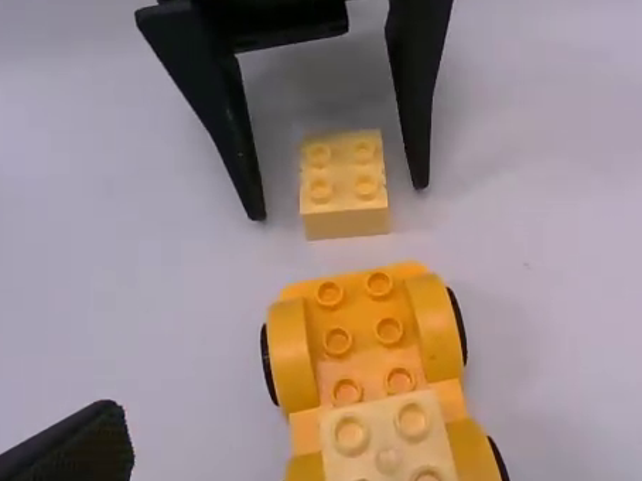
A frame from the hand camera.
As the camera sees it, on which side, right or left, is the black wheel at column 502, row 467 free to be touched without a sideways swipe also catching the light yellow block at column 341, row 170? right
If a robot that mixes up left and right were told to grab the one on the right in this view, which of the black wheel or the light yellow block at column 341, row 170 would it grab? the light yellow block
